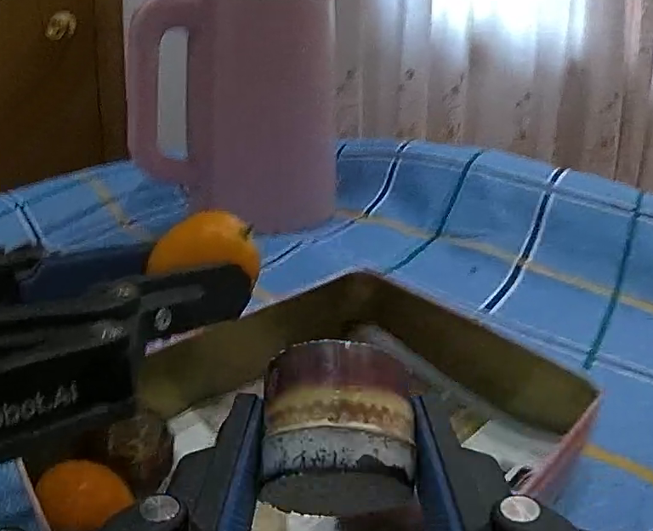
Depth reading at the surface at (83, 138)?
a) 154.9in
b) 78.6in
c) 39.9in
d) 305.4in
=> c) 39.9in
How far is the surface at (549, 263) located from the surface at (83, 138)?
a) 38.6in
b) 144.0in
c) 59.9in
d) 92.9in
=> a) 38.6in
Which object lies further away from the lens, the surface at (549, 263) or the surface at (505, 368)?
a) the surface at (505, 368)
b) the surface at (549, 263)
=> b) the surface at (549, 263)
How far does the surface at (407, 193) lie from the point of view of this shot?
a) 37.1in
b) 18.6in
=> b) 18.6in
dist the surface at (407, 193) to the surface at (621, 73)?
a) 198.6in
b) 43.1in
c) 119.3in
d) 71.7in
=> b) 43.1in
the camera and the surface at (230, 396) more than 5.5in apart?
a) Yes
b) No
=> a) Yes
